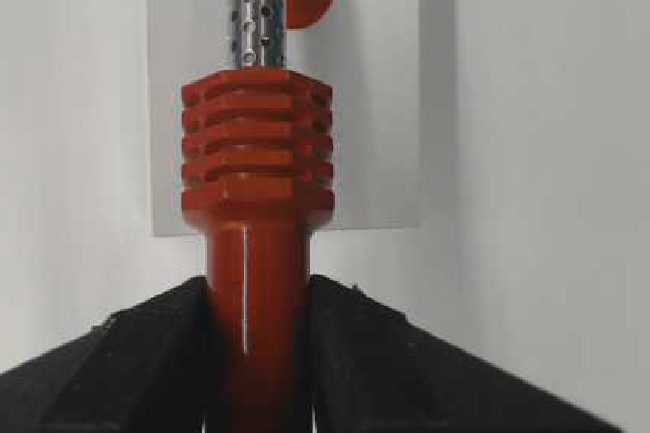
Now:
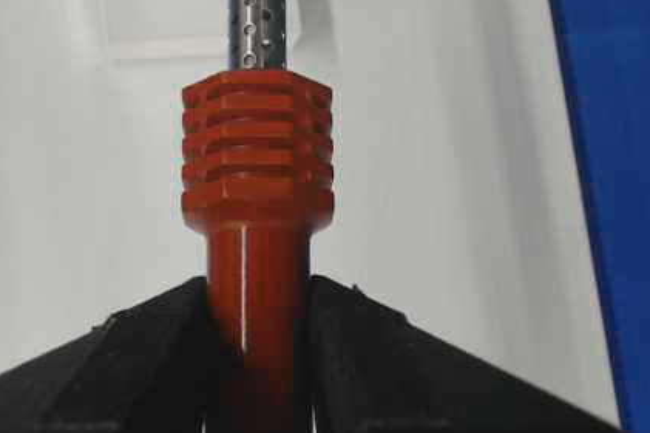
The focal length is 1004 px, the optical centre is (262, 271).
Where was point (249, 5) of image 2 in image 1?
moved
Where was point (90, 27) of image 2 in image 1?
[129, 176]
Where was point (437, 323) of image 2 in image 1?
out of view
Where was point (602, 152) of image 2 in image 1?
out of view
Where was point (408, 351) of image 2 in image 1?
on the gripper
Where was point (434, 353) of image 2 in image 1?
on the gripper
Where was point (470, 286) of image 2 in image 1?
out of view
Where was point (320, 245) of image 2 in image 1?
out of view
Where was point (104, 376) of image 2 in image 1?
on the gripper
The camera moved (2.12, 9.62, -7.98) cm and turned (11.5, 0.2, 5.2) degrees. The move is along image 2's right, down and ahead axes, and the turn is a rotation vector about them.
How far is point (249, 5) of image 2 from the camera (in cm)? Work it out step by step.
In image 1: it moved, so can't triangulate
Depth by eye ≈ 15.8 cm
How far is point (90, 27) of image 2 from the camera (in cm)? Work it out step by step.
In image 1: (129, 176)
Lens distortion: small
Corrected for the turn = (129, 176) rotated by (-11.5, -0.2, -5.2) degrees = (126, 391)
Parallax in y = 391 - 27 = 364 px
Pixels from centre = 391 - 271 = 120 px
Depth = (focal length · move down - pixels from centre · move ahead) / parallax = (1004 · 9.62 - 120 · (-7.98)) / 364 = (9658.48 - (-957.6)) / 364 = 10616.08 / 364 = 29.2 cm
